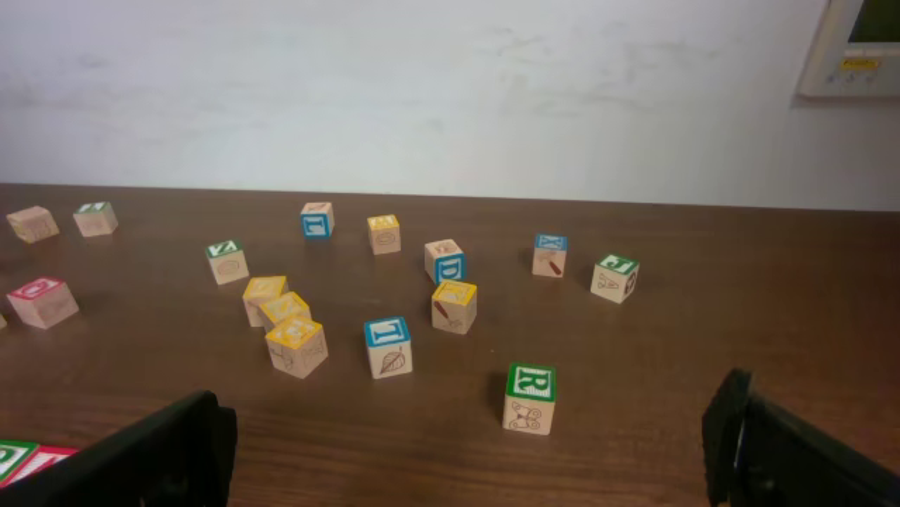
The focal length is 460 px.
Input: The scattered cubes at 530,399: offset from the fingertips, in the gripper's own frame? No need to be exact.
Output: right 0.05 meters, down 0.13 meters, forward 0.14 meters
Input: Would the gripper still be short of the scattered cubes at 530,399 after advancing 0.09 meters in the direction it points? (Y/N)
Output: Y
